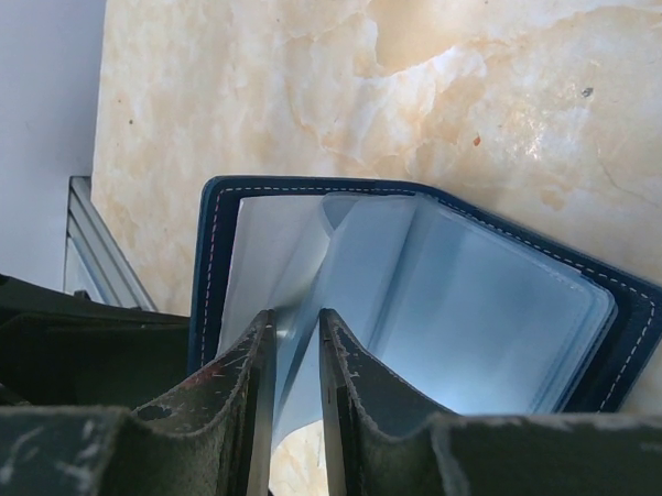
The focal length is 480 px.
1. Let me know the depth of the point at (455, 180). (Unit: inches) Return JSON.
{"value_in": 6.3}
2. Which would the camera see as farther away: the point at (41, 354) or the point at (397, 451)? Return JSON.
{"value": "point at (41, 354)"}
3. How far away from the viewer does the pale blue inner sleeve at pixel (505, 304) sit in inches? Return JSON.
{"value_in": 5.8}
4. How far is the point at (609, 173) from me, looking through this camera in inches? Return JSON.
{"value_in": 5.0}
